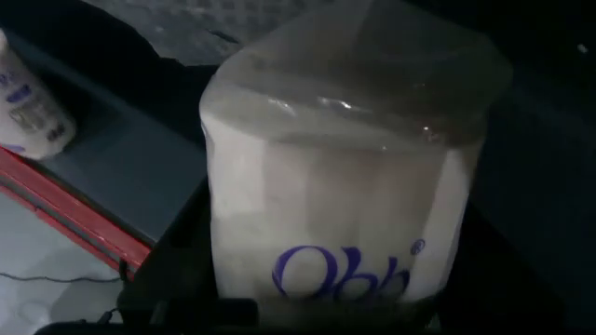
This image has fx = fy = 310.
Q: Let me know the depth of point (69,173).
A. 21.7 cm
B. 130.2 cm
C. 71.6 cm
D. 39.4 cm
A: D. 39.4 cm
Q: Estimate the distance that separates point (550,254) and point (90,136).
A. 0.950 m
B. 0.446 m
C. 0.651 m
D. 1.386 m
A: C. 0.651 m
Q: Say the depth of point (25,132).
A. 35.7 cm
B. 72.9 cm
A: A. 35.7 cm
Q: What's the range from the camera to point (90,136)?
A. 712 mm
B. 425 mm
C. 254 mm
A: B. 425 mm
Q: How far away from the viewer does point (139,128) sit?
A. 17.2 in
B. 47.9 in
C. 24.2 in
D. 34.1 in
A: A. 17.2 in
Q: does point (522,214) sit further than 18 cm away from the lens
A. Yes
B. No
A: A. Yes
